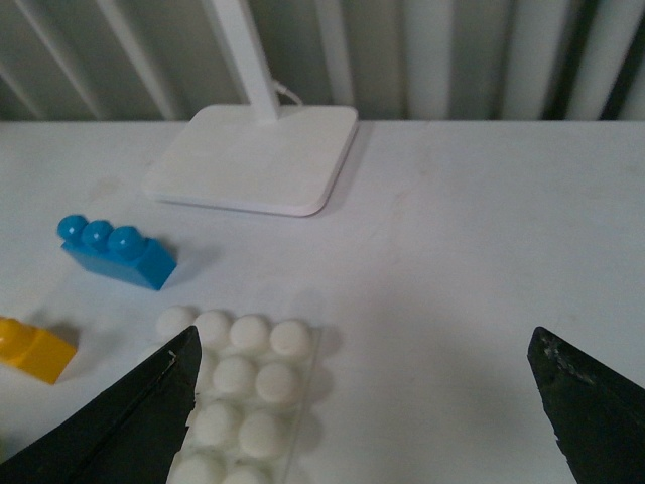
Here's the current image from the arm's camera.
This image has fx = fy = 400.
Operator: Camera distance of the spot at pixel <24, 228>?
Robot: 18.5 in
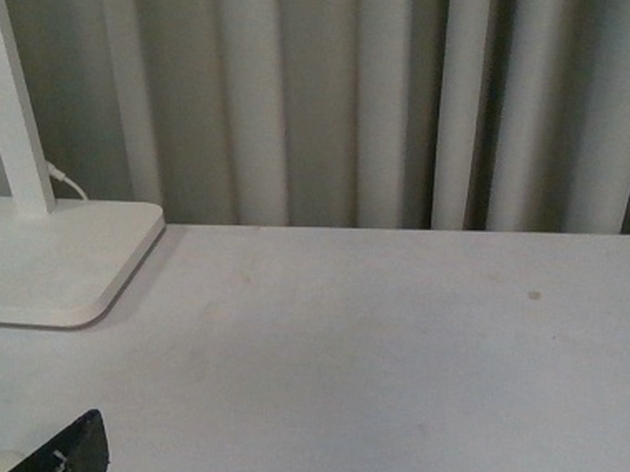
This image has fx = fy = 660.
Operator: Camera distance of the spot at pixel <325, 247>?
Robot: 20.4 in
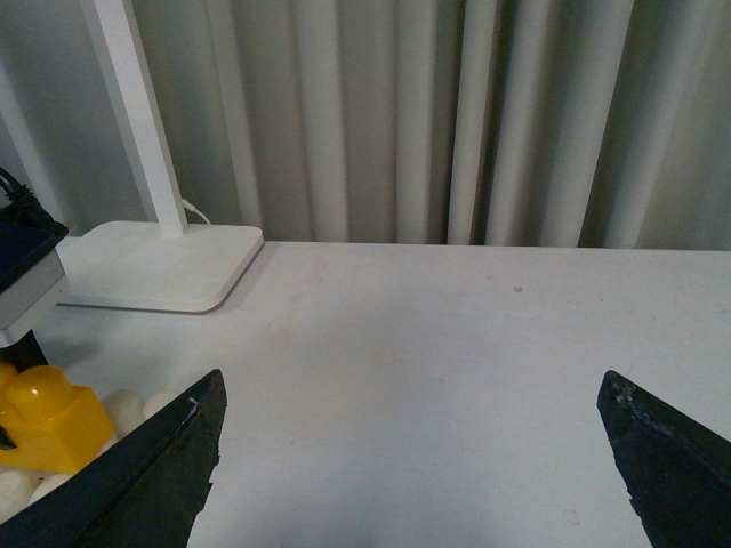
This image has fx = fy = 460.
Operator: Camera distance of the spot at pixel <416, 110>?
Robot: 19.6 in
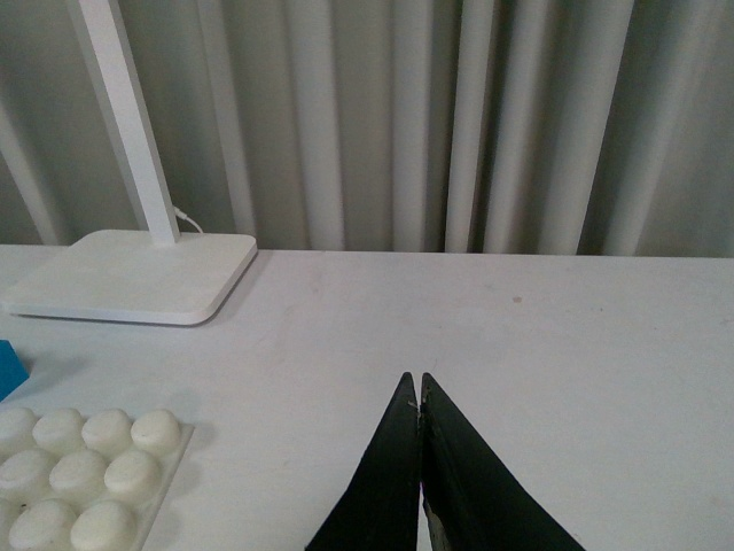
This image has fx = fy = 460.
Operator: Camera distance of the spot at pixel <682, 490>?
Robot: 10.7 in
